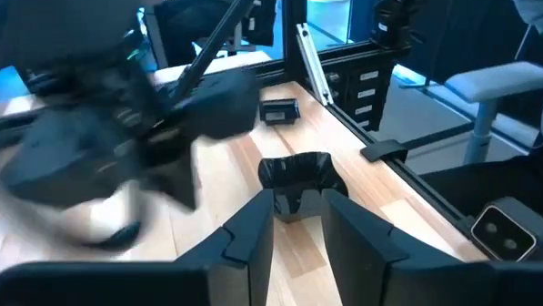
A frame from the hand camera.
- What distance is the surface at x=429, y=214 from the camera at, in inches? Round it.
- 13 inches
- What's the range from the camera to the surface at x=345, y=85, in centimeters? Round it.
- 62 centimeters
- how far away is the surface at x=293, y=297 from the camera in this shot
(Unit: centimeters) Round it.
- 26 centimeters
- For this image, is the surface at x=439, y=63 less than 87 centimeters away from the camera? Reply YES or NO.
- NO
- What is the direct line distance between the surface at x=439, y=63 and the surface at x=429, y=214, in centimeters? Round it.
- 221 centimeters
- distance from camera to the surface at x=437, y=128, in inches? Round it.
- 70 inches
